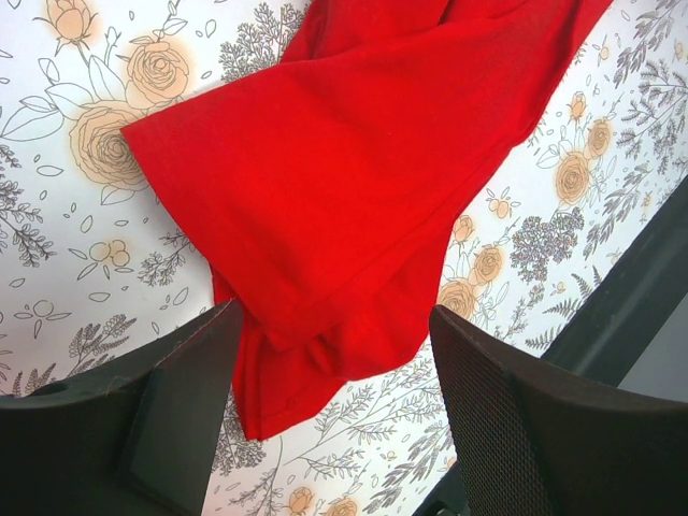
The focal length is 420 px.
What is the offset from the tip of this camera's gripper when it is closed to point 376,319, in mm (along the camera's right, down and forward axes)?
(23, 12, 72)

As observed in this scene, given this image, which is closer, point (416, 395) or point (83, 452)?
point (83, 452)

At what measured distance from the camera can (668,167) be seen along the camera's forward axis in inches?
15.42

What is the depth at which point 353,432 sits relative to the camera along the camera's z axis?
0.294 meters

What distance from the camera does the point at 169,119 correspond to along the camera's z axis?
0.187 meters

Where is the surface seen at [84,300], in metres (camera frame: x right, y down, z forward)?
(-0.123, 0.019, 0.206)

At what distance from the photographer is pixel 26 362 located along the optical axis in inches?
7.89

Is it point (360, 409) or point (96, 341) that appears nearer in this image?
point (96, 341)

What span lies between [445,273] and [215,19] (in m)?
0.210

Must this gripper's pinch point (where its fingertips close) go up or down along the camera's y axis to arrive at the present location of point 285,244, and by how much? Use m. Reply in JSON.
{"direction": "up", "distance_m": 0.026}

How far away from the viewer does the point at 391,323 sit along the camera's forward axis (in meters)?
0.223

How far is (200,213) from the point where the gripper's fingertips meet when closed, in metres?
0.083

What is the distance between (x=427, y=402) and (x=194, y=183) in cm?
23.5

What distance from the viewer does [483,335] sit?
0.111 metres

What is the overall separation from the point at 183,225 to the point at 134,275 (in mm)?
46

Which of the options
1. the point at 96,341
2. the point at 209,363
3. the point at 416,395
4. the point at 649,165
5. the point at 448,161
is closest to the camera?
the point at 209,363

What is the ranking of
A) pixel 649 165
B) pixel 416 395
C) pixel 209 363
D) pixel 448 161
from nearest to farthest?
pixel 209 363 → pixel 448 161 → pixel 416 395 → pixel 649 165

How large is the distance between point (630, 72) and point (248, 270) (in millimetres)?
355

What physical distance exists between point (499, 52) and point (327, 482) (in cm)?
29.6

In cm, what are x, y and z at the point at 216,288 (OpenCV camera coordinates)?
(-6.5, 1.5, 23.0)

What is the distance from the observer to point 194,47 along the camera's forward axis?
203mm

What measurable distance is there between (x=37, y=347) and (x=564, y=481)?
22.6cm

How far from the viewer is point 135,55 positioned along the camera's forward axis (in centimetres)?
19.4

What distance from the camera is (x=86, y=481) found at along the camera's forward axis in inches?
2.46

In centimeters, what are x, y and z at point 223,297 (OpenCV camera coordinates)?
(-6.2, 1.9, 23.2)

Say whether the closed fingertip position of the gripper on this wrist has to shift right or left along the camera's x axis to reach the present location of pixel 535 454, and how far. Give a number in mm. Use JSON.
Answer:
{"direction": "right", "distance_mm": 35}

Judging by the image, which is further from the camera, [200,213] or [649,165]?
[649,165]
